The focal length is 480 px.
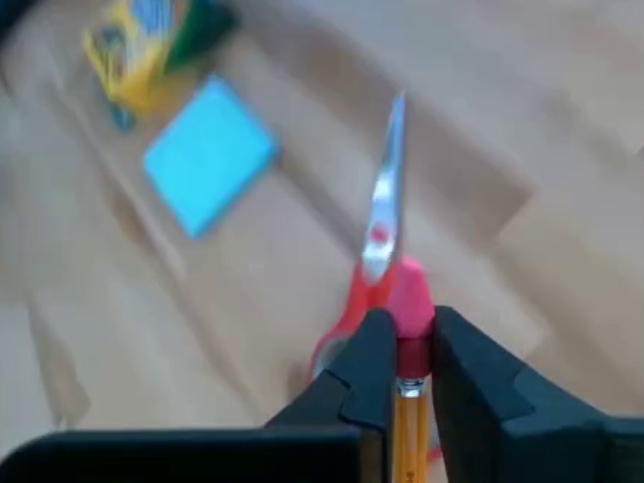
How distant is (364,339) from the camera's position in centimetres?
8.6

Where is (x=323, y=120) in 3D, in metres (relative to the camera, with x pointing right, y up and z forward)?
(0.002, 0.071, 0.284)

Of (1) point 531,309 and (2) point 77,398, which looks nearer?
(1) point 531,309

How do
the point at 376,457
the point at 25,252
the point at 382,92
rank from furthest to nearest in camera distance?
1. the point at 25,252
2. the point at 382,92
3. the point at 376,457

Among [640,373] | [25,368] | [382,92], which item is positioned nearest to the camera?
[640,373]

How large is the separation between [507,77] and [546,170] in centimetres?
5.6

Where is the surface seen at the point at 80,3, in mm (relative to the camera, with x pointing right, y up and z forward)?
(-205, 203, 430)

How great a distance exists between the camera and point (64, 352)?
0.326 meters

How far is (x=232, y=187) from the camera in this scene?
29.5 centimetres

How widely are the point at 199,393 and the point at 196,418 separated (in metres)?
0.013

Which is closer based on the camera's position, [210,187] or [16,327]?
[210,187]

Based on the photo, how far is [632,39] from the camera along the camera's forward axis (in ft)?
0.707

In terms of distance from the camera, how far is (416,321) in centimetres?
9.4

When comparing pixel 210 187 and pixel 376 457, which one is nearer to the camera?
pixel 376 457

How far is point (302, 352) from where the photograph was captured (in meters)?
0.249

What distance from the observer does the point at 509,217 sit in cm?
22.1

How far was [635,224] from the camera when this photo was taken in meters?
0.195

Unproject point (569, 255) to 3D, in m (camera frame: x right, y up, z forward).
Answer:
(0.111, -0.006, 0.204)

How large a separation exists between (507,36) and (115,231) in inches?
10.74

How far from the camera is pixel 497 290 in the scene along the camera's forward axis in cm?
21.4

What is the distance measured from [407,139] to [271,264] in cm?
10.2

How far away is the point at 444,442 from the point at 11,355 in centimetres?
35.7

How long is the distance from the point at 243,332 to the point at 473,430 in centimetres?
21.5
